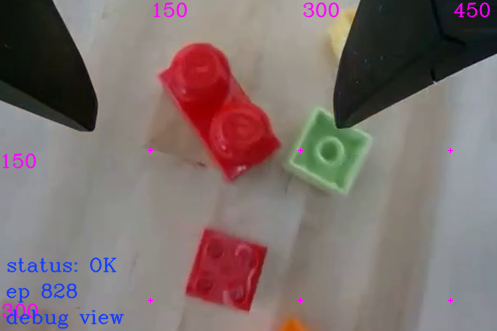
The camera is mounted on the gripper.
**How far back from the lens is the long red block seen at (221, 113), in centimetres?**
16 cm, roughly.

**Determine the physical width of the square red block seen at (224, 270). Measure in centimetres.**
Something like 3 cm.

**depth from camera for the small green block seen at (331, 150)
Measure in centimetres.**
I'd estimate 17 cm.

